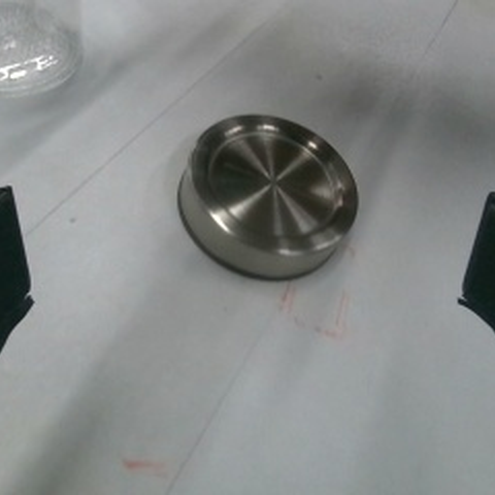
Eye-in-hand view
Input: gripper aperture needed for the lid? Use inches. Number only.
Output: 2.7
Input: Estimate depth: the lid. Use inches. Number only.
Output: 7.0
